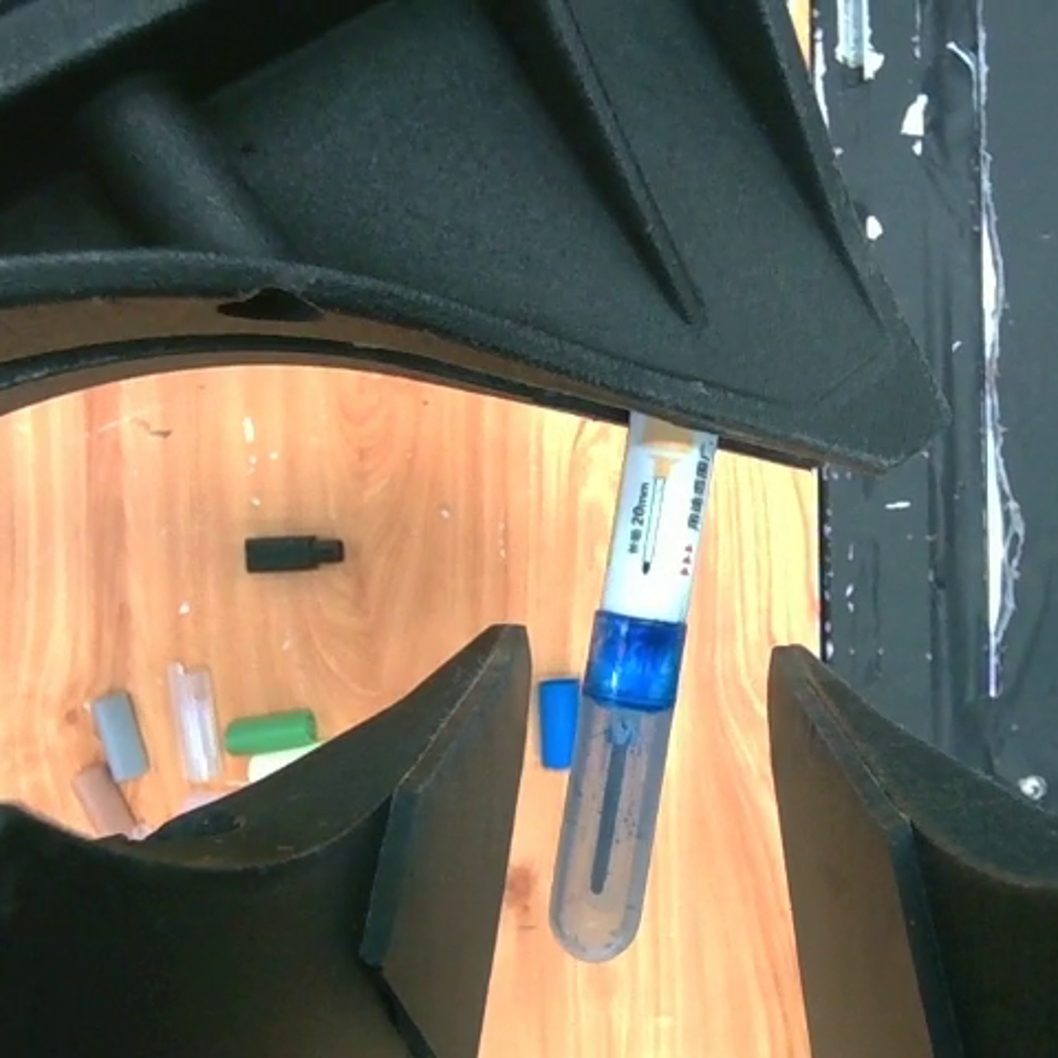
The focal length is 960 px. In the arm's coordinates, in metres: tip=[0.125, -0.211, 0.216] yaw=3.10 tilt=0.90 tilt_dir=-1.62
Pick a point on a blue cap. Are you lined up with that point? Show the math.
Blue cap: pixel (556, 688)
Spot straight below the gripper: (642, 657)
Offset right in the picture ≈ -0.032 m
Offset up in the picture ≈ -0.031 m
Picture right, in the arm's axes = (cos(yaw), sin(yaw)) = (cos(3.10), sin(3.10)) = (-0.999, 0.042)
Picture up, in the arm's axes = (-sin(yaw), cos(yaw)) = (-0.042, -0.999)
Move = offset right · picture right + offset up · picture up = -0.032 · (-0.999, 0.042) + (-0.031) · (-0.042, -0.999) = (0.033, 0.030) m
Target = tip + move = (0.125, -0.211) + (0.033, 0.030) = (0.158, -0.181) m
Distance to move = √(0.033² + 0.030²) = 0.045 m
Lined up (within 0.02 m)? 0.045 ≥ 0.02, so no
